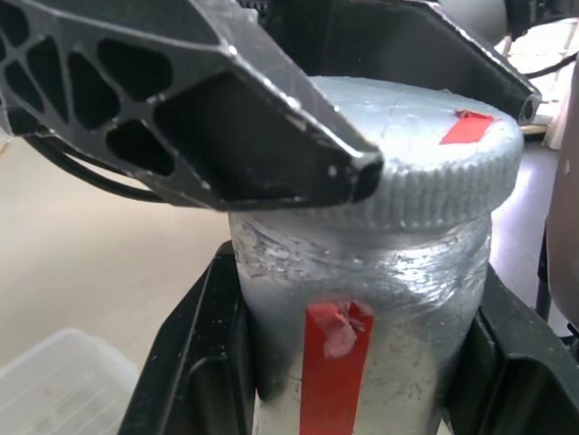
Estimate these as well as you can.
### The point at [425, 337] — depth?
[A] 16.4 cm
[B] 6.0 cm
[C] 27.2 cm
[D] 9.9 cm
[B] 6.0 cm

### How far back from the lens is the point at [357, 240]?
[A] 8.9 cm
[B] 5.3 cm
[B] 5.3 cm

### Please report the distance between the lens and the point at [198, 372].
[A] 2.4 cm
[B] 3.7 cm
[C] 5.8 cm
[C] 5.8 cm

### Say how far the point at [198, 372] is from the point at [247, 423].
1.7 cm

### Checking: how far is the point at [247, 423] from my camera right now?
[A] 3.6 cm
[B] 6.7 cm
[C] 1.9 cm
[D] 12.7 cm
[B] 6.7 cm

